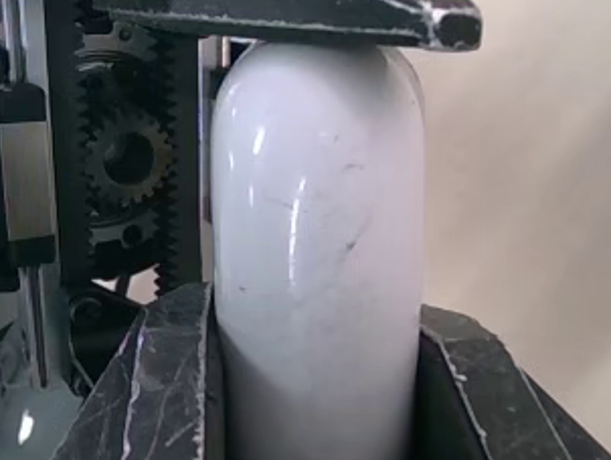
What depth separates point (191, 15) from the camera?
90 mm

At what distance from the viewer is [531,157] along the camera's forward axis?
202 mm

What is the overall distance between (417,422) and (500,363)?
10 millimetres

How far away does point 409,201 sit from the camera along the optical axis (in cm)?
7.4

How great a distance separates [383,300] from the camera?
72 mm

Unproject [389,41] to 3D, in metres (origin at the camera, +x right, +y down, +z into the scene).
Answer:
(0.008, -0.017, 0.073)

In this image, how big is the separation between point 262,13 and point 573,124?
0.14 m

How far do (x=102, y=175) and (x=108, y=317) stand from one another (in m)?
0.03

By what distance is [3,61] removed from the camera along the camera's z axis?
119mm

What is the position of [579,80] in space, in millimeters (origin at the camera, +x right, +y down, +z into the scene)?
(68, -37, 202)

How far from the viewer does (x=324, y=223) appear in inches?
2.77

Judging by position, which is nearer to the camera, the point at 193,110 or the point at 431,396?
the point at 431,396

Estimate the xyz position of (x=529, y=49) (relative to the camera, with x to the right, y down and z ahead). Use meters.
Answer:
(0.060, -0.048, 0.218)

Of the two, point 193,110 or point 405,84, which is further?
point 193,110

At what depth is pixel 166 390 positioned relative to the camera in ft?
0.22

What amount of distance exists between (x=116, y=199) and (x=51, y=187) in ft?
0.04

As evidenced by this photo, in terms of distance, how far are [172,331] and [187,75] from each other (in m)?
0.06

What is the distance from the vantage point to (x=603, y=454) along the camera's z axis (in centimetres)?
6.7

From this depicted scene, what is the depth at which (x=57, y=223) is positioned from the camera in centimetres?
12.3

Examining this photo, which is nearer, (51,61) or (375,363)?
(375,363)
